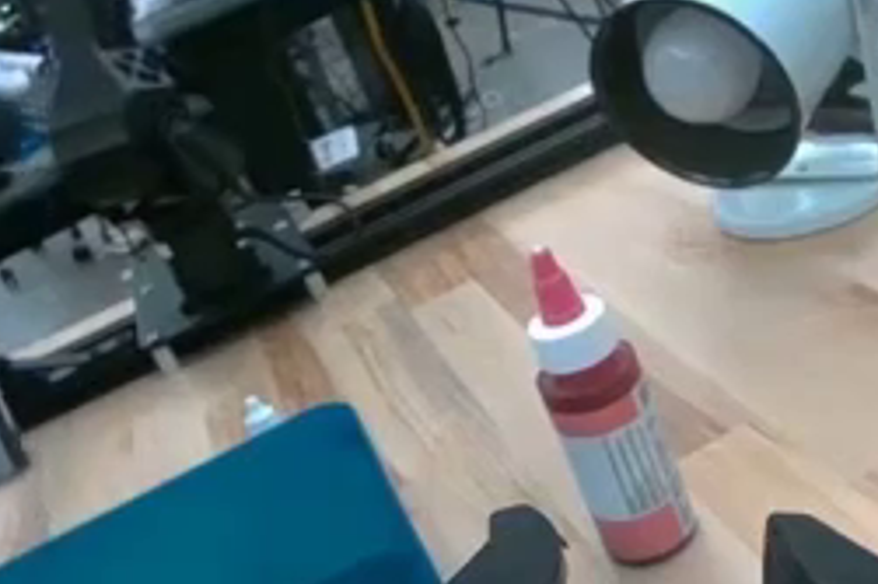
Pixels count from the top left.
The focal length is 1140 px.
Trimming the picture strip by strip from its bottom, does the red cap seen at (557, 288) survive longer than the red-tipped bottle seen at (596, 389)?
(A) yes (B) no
(A) yes
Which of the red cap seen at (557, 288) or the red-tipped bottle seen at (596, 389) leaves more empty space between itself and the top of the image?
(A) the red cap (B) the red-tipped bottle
(B) the red-tipped bottle
